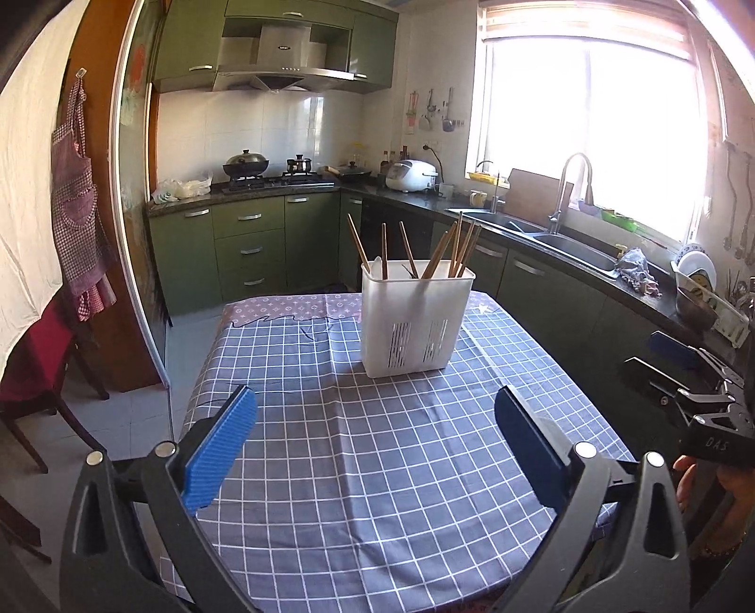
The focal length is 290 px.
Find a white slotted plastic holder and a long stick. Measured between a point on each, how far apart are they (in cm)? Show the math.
White slotted plastic holder: pixel (410, 318), depth ≈ 36.5 cm
Long stick: pixel (357, 243), depth ≈ 35.4 cm
Offset in the image plane ≈ 11.4 cm
Depth offset = 36.5 - 35.4 = 1.1 cm
Distance = √(offset in the image plane² + depth offset²) = √(11.4² + 1.1²) = 11.5 cm
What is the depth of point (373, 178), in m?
2.099
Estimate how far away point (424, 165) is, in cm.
167.2
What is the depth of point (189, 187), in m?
1.441
